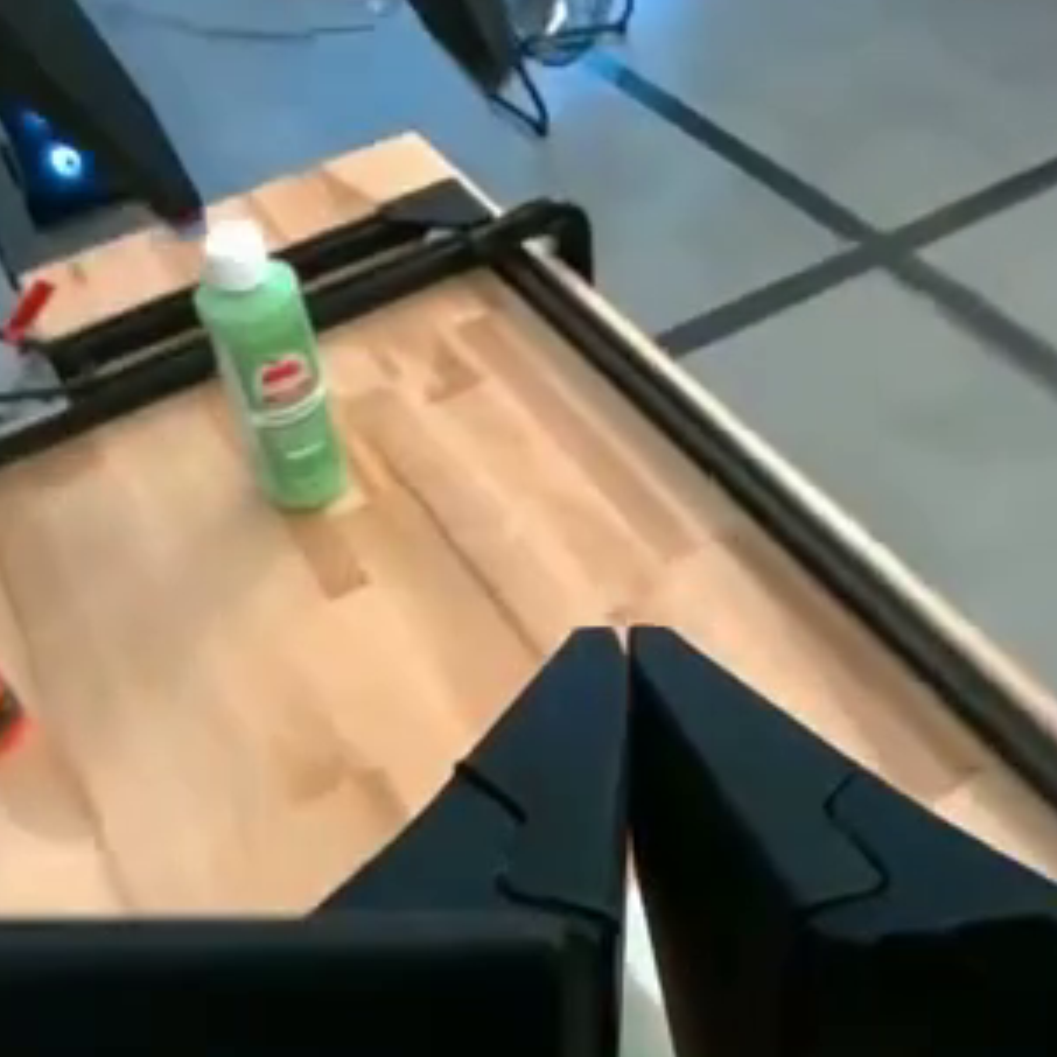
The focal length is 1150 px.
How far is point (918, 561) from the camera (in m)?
1.667
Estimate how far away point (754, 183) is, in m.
2.396
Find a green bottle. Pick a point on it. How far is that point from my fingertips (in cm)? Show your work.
Where the fingertips would meet: at (649, 692), depth ≈ 10.9 cm
Green bottle: at (250, 306), depth ≈ 53.4 cm
Ahead = object depth − fingertip depth = 53.4 − 10.9 = 42.5 cm
Right of the fingertips ≈ -14.5 cm
Down from the fingertips ≈ -10.8 cm
Total distance = √(ahead² + right² + down²) = √(42.5² + (-14.5)² + (-10.8)²) = 46.2 cm
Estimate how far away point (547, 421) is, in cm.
66.5
